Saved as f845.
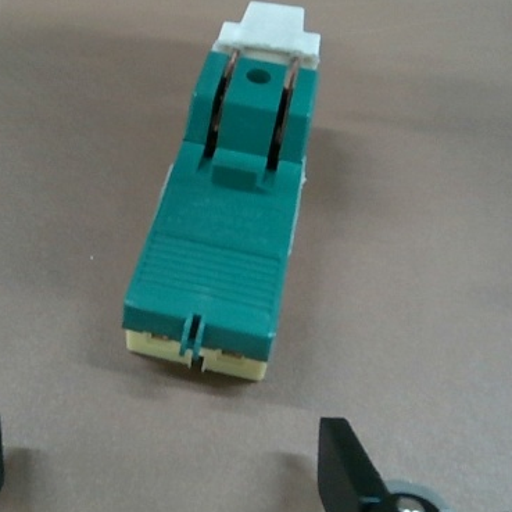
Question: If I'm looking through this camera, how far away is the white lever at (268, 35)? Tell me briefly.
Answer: Estimated at 20.0 cm.

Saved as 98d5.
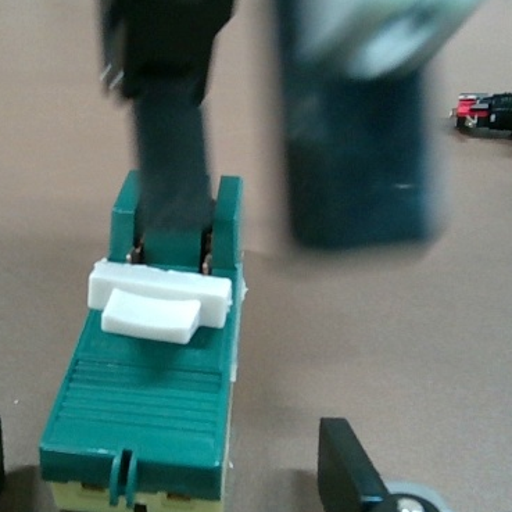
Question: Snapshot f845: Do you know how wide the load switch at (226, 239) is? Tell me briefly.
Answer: Maybe 4.4 cm.

